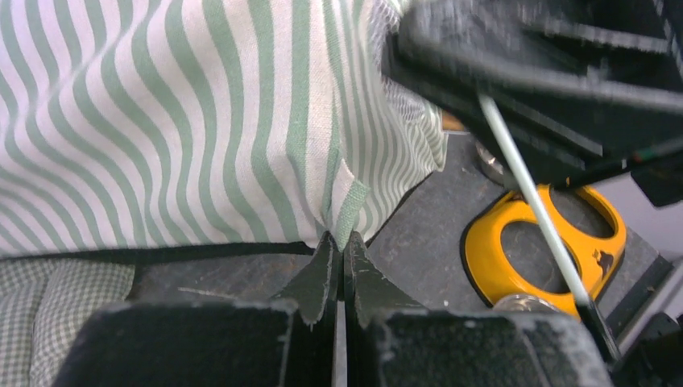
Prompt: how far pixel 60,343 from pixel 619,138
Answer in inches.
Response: Straight line: 16.0 in.

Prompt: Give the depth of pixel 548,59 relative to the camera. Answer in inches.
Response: Somewhere near 3.8 in.

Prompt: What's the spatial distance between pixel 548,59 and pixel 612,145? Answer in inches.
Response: I get 1.3 in.

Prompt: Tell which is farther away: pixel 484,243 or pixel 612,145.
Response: Pixel 484,243, by depth.

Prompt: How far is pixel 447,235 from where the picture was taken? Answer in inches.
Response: Around 21.8 in.

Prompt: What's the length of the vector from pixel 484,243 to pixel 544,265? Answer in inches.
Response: Best guess: 5.2 in.

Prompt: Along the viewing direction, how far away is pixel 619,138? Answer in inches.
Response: I'd say 3.9 in.

